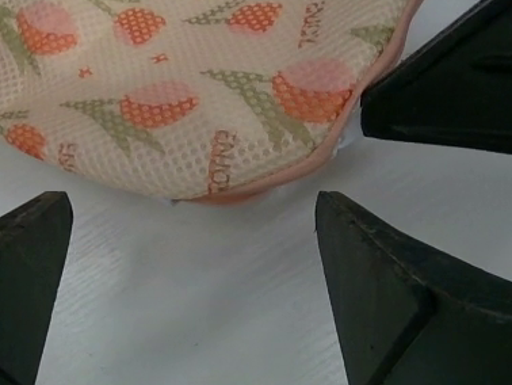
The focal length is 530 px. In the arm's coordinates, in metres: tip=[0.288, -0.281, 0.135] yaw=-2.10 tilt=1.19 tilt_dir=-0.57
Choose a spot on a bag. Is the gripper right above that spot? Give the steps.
Bag: at (171, 27)
Where the gripper would land: (181, 249)
Gap right in the picture ≈ -0.006 m
Gap up in the picture ≈ 0.078 m
Picture right, in the arm's axes = (cos(yaw), sin(yaw)) = (cos(-2.10), sin(-2.10)) = (-0.505, -0.863)
Picture up, in the arm's axes = (-sin(yaw), cos(yaw)) = (0.863, -0.505)
Move = gap right × picture right + gap up × picture up = -0.006 × (-0.505, -0.863) + 0.078 × (0.863, -0.505) = (0.070, -0.034) m
New position = tip + move = (0.288, -0.281) + (0.070, -0.034) = (0.358, -0.315) m
Distance to move = √(0.070² + (-0.034)²) = 0.078 m
Lined up (within 0.02 m)? 0.078 ≥ 0.02, so no
